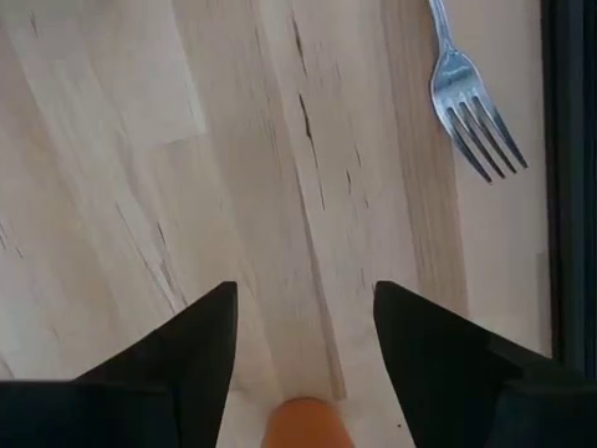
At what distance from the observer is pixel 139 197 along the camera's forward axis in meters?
0.23

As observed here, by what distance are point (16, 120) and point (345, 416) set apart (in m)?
0.28

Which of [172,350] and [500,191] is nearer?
[172,350]

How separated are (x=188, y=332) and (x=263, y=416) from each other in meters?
0.24

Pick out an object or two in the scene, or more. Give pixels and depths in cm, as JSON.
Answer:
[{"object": "fork", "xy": [465, 92], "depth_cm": 22.4}]

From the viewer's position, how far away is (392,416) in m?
0.29

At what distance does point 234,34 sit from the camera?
20.9 centimetres

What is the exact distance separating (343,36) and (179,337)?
7.55 inches

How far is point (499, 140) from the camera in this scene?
0.772ft

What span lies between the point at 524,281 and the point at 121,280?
10.02 inches

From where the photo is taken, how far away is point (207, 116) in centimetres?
22.0

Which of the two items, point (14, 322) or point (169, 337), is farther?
point (14, 322)

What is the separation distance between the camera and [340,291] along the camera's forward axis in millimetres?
258

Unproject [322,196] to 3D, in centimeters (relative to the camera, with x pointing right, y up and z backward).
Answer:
(1.4, 1.6, -23.8)

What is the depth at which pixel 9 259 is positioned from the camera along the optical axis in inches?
9.27

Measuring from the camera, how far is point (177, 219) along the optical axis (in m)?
0.24

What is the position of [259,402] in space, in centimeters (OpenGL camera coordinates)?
(-2.8, -12.5, -27.9)

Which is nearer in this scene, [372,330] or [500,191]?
[500,191]
